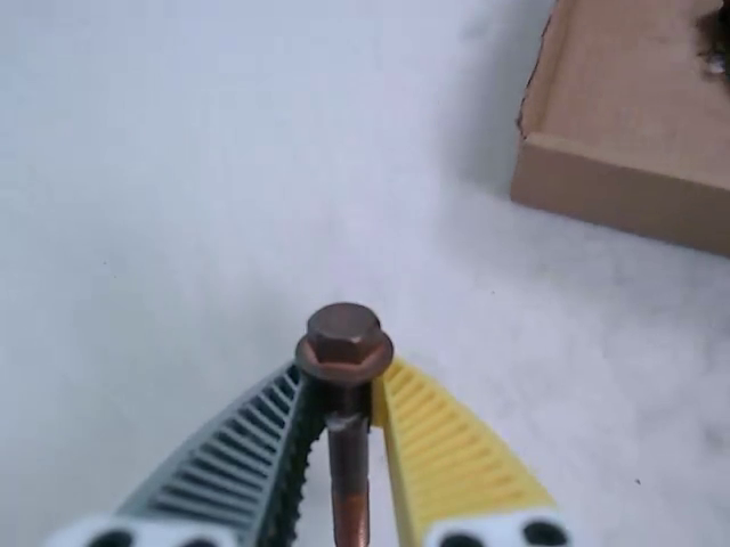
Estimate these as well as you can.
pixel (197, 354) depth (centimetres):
19
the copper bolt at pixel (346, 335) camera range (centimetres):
10
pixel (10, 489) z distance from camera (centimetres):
19
